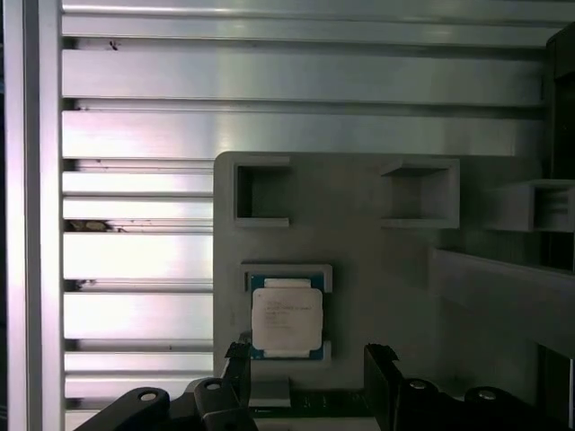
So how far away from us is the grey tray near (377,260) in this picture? It's roughly 231 millimetres from the lens.
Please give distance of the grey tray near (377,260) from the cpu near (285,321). Estimated: 71 millimetres.
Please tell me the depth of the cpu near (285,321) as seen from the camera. Somewhere near 215 millimetres.
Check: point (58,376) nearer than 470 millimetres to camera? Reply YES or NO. YES
